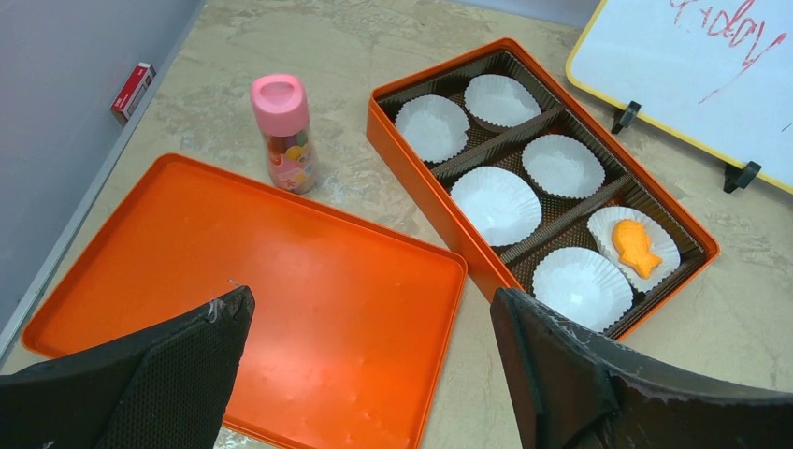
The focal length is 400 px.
Prompt: What size is the orange cookie located at column 628, row 238 along its longest edge?
Response: 61 millimetres

Prompt: How far does the orange box located at column 502, row 266 lie from the point of view of this shot?
Response: 332 millimetres

Prompt: Guess how far the pink-capped bottle located at column 279, row 102 is from the lens.
Response: 302 millimetres

Prompt: Edge to edge, how wide is the pink-capped bottle located at column 279, row 102?
Response: 36 millimetres

Prompt: Depth to the whiteboard located at column 689, row 56, please.
Response: 447 millimetres

